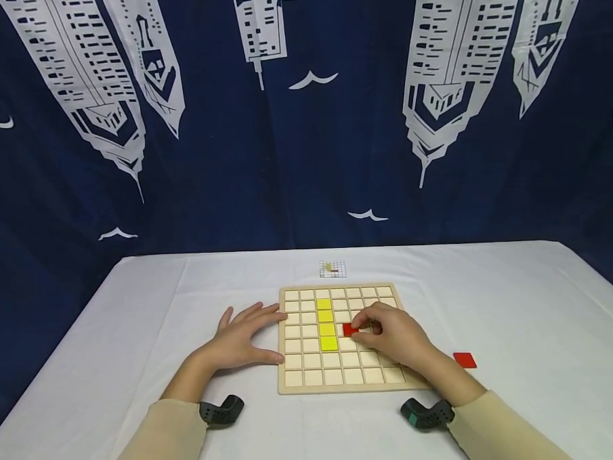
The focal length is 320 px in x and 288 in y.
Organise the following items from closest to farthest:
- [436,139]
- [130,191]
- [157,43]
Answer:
1. [157,43]
2. [436,139]
3. [130,191]

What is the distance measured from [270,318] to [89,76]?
1.698ft

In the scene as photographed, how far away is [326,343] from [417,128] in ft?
1.409

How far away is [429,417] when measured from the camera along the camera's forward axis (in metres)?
0.408

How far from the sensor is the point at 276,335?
545 millimetres

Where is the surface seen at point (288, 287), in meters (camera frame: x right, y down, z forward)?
(-0.036, 0.128, 0.640)

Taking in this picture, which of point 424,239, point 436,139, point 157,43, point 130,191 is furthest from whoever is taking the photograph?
point 424,239

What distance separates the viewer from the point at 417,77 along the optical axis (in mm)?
506

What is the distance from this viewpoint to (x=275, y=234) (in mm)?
712

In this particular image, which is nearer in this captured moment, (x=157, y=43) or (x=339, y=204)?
(x=157, y=43)

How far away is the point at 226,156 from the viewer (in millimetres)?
573

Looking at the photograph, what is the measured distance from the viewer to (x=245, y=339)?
0.493 meters

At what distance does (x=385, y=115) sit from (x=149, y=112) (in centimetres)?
39.5

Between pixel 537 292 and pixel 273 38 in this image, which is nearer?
pixel 273 38

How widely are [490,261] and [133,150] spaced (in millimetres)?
741

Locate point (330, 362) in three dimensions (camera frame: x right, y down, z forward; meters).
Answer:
(0.036, 0.228, 0.498)

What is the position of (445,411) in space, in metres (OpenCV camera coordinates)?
(0.171, 0.248, 0.406)

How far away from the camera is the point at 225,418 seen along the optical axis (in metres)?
0.415

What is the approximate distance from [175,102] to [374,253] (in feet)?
1.660

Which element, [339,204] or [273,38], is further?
[339,204]

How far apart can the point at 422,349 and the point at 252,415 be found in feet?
0.823

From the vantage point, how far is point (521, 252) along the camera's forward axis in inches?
27.81

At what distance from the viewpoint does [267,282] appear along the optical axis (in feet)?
2.158
